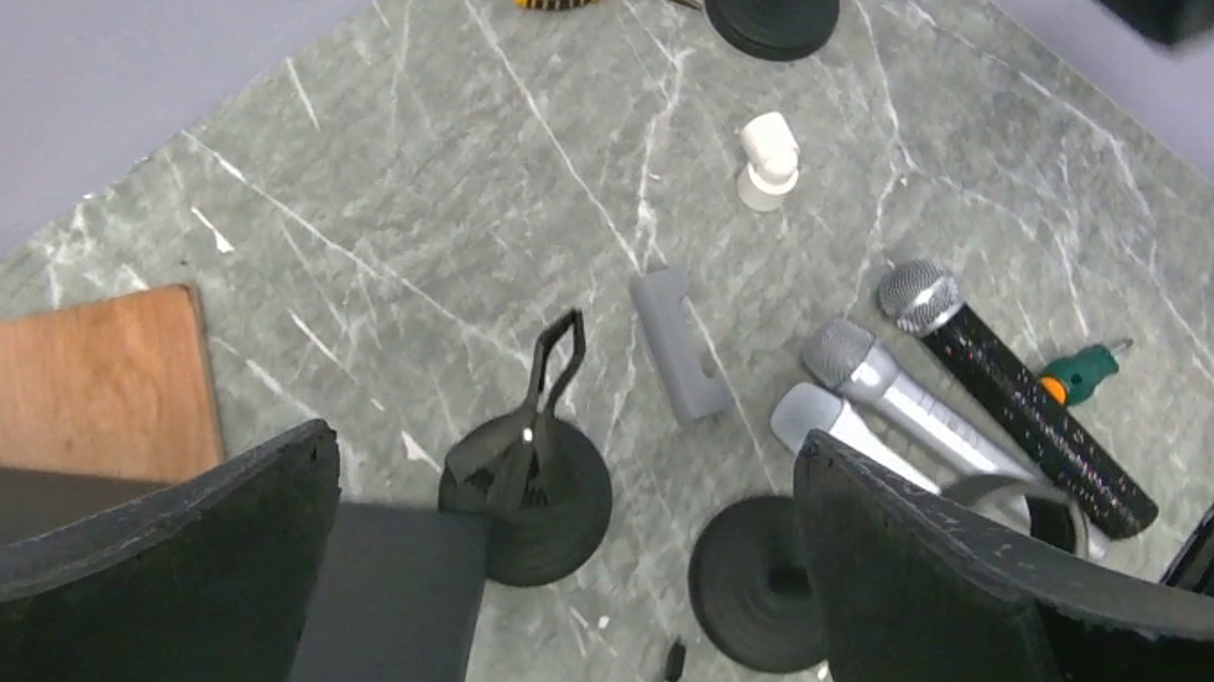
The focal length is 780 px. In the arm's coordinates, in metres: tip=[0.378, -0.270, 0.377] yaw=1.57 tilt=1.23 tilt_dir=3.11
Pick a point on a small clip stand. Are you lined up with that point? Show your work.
Small clip stand: pixel (523, 475)
Going straight down, the gripper lands at: (530, 567)
Gap right in the picture: about -0.008 m
Gap up in the picture: about 0.019 m
Picture right, in the arm's axes = (cos(yaw), sin(yaw)) = (cos(1.57), sin(1.57)) = (0.001, 1.000)
Picture up, in the arm's axes = (-sin(yaw), cos(yaw)) = (-1.000, 0.001)
Move = gap right * picture right + gap up * picture up = -0.008 * (0.001, 1.000) + 0.019 * (-1.000, 0.001) = (-0.019, -0.008) m
New position = tip + move = (0.378, -0.270) + (-0.019, -0.008) = (0.359, -0.278) m
Length of the move = sqrt((-0.019)^2 + (-0.008)^2) = 0.021 m
Lined up (within 0.02 m)? 0.021 >= 0.02, so no
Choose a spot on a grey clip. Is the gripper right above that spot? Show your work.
Grey clip: pixel (697, 391)
Going straight down, the gripper lands at: (530, 567)
Gap right in the picture: about 0.105 m
Gap up in the picture: about 0.114 m
Picture right, in the arm's axes = (cos(yaw), sin(yaw)) = (cos(1.57), sin(1.57)) = (0.001, 1.000)
Picture up, in the arm's axes = (-sin(yaw), cos(yaw)) = (-1.000, 0.001)
Move = gap right * picture right + gap up * picture up = 0.105 * (0.001, 1.000) + 0.114 * (-1.000, 0.001) = (-0.114, 0.105) m
New position = tip + move = (0.378, -0.270) + (-0.114, 0.105) = (0.264, -0.165) m
Length of the move = sqrt((-0.114)^2 + 0.105^2) = 0.155 m
Lined up (within 0.02 m)? 0.155 >= 0.02, so no
